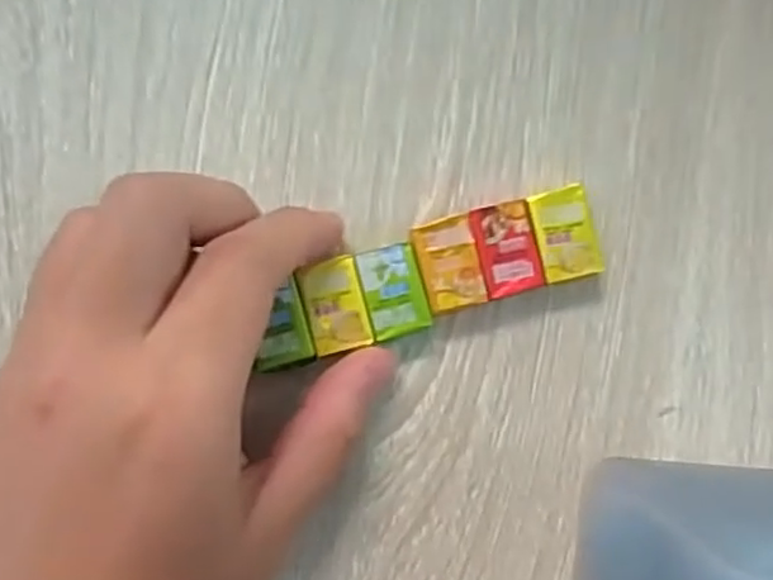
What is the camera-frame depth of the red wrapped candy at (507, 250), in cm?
23.2
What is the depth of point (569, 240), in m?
0.228
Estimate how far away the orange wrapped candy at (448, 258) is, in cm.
23.1
